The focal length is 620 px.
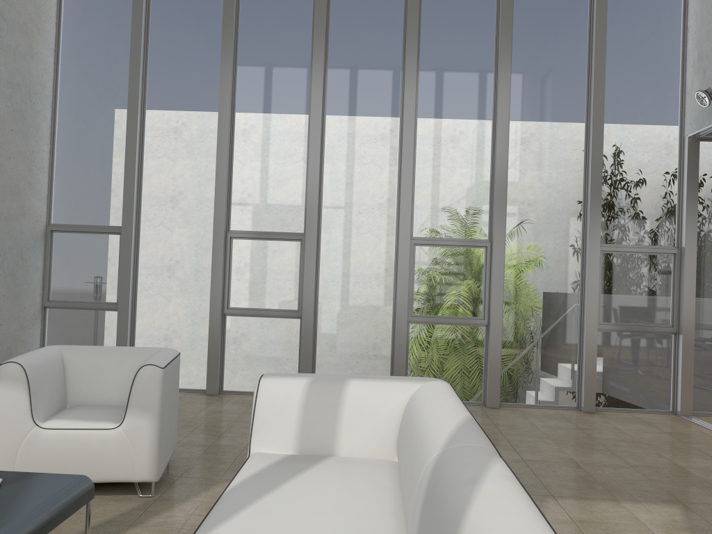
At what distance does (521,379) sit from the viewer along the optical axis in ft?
19.8

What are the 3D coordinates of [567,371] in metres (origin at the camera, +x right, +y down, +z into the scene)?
(2.07, 1.02, 6.04)

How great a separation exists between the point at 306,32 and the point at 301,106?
75 cm

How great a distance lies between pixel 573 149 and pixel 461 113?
116 cm

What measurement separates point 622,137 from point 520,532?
5705mm

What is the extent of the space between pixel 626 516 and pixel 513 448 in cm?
128

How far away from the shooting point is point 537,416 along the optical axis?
565 centimetres

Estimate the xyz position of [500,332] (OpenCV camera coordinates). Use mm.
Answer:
(1393, 628, 5952)

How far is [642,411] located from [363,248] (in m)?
3.14

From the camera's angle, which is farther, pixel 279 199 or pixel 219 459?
pixel 279 199

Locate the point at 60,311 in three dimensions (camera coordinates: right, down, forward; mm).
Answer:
(-2977, 445, 6220)

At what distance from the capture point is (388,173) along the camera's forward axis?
6140 millimetres

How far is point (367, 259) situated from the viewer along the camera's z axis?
6127mm

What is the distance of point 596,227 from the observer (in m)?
5.94

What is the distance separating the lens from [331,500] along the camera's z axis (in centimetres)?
221

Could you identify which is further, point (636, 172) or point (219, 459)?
point (636, 172)

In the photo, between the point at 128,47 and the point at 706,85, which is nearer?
the point at 706,85

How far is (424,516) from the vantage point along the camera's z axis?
1.56 meters

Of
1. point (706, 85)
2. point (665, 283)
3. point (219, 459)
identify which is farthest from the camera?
point (665, 283)

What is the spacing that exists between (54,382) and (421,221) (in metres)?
3.71

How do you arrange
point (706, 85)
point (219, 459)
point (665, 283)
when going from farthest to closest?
1. point (665, 283)
2. point (706, 85)
3. point (219, 459)

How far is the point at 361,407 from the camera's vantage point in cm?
287

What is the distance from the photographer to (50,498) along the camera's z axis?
2.13 metres
